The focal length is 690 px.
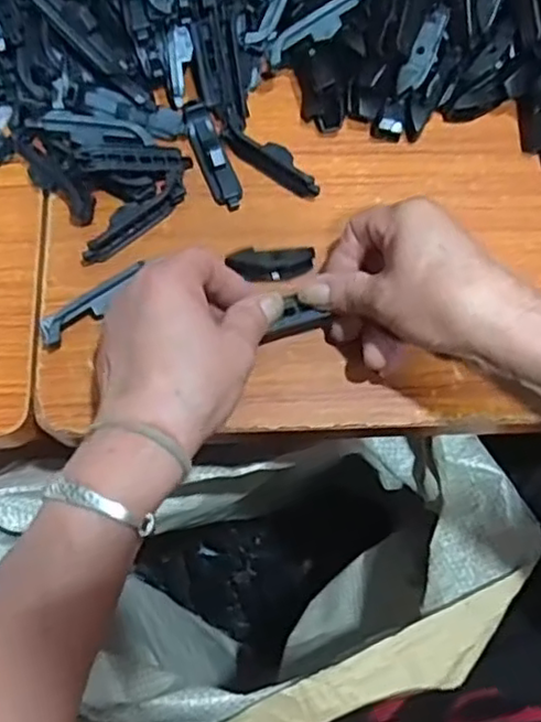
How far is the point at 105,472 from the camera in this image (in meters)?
0.283

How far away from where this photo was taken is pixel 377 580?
0.585 metres

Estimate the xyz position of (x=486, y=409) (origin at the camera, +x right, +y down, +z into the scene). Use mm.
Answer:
(124, 28, 395)

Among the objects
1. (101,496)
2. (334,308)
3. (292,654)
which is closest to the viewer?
(101,496)

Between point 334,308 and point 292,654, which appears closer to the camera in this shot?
point 334,308

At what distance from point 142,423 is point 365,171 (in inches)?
9.43

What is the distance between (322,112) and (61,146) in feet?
0.538

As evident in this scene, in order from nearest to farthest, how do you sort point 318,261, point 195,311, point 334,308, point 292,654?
1. point 195,311
2. point 334,308
3. point 318,261
4. point 292,654

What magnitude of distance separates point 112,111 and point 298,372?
19.7 cm

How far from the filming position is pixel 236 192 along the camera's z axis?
427 mm

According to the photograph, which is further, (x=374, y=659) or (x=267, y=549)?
(x=267, y=549)

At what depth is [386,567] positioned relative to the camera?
587 millimetres

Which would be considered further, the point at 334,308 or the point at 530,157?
the point at 530,157

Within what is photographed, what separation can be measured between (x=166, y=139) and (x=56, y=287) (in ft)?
0.384

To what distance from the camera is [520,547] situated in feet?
1.497

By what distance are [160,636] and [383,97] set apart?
43.4cm

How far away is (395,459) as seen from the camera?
547mm

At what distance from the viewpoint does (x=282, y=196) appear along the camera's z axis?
0.435m

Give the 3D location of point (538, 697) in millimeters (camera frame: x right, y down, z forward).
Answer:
(167, 210, 431)

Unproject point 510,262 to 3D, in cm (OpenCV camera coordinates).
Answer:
(15.0, -6.1, 43.0)

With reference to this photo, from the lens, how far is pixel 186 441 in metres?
0.302

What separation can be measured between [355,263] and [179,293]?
116 millimetres

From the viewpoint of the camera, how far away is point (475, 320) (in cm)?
31.6
